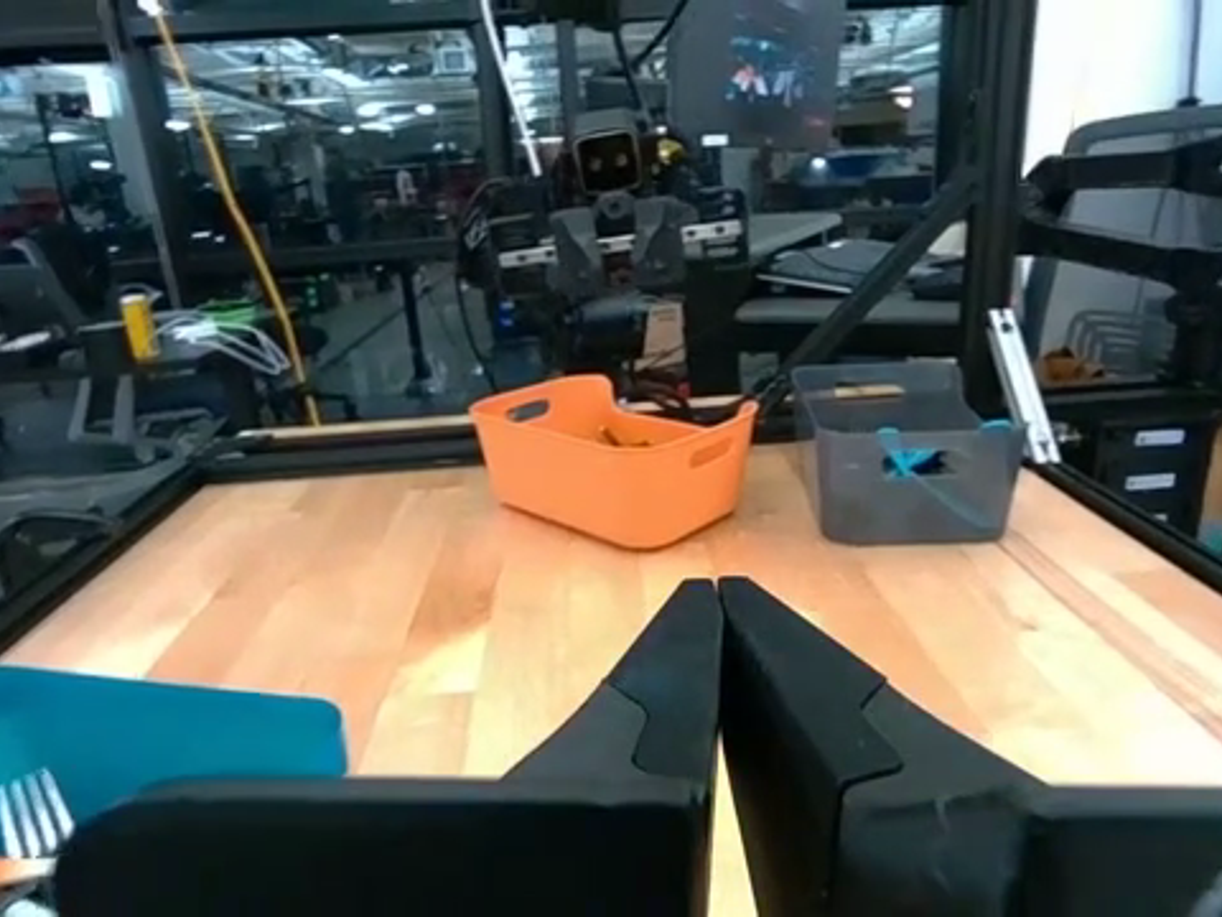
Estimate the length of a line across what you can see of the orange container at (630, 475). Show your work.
True size ≈ 19.8 cm
Edge pixels: (479, 437), (740, 484)
Apparent size = √((740 − 479)² + (484 − 437)²) = 265 px
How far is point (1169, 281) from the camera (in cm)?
78.4
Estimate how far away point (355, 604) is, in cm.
51.7
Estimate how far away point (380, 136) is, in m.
3.40
